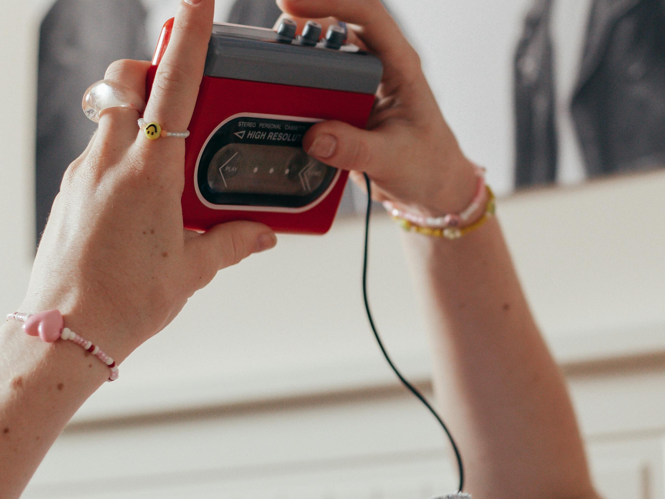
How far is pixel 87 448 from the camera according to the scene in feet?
5.57

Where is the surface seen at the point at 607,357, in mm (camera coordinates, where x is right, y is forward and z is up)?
(321, 1272, -127)

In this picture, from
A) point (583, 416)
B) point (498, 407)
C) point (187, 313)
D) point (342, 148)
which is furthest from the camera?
point (187, 313)

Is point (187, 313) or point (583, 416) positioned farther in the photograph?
point (187, 313)

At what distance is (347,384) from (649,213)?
44cm

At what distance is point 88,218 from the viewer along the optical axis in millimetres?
682

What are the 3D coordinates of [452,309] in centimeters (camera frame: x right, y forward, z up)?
(10, 96, -5)

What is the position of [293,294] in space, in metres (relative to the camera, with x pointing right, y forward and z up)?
(-0.05, 1.59, -0.06)

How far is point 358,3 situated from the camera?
82cm

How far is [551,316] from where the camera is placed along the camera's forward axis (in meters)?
1.38

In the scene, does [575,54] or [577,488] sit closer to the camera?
[577,488]

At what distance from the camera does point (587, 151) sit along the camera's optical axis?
1358 millimetres

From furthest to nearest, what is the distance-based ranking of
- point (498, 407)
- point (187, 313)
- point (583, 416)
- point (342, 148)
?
point (187, 313)
point (583, 416)
point (498, 407)
point (342, 148)

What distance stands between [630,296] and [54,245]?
83 cm

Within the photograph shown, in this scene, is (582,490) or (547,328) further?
(547,328)

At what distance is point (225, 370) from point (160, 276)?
0.95m

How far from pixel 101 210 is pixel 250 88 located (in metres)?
0.13

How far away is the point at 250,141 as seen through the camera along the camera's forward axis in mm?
760

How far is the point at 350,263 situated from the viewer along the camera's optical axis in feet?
5.06

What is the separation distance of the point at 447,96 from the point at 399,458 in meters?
0.47

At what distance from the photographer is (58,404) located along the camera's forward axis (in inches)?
25.4

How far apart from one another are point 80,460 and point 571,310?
2.57 ft

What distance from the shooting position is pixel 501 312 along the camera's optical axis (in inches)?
37.5
